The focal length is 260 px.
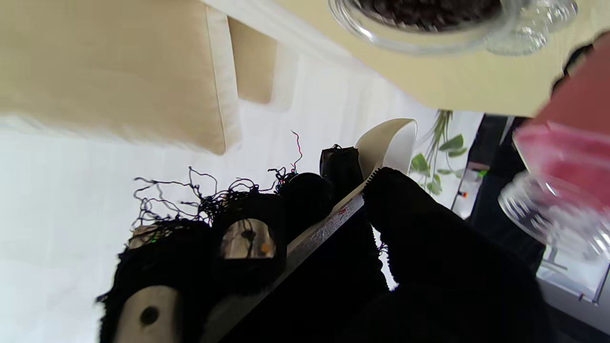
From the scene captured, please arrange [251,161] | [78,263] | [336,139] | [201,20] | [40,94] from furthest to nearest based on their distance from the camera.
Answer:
[336,139] > [251,161] > [201,20] > [78,263] > [40,94]

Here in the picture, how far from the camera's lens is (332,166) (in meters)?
0.113

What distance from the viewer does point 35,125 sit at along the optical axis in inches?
10.90

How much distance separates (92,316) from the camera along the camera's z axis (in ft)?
1.084

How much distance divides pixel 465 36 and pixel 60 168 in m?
0.404

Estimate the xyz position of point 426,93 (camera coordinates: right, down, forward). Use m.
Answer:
(0.339, -0.209, 0.700)

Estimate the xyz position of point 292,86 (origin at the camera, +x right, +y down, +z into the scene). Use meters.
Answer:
(-0.014, -0.159, 0.493)

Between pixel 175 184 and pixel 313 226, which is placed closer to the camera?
pixel 313 226

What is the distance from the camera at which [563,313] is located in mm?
3103

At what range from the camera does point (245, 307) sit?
64mm

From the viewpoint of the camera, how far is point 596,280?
285.7 cm

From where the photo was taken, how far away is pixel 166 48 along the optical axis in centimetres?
34.8

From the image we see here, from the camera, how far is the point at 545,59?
38.7cm

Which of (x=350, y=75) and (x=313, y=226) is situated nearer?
(x=313, y=226)

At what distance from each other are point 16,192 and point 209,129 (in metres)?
0.224

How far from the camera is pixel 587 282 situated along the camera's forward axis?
290.1cm

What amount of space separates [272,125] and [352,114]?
0.772 ft

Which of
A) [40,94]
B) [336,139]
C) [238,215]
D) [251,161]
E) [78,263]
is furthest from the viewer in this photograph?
[336,139]

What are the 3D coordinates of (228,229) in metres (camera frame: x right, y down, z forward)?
(-0.018, 0.015, 0.066)

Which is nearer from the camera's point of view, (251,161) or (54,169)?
(54,169)

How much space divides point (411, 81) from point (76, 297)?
0.749m

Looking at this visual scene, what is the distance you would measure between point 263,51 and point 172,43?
0.147 m

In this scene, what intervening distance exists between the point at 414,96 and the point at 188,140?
2.127 ft
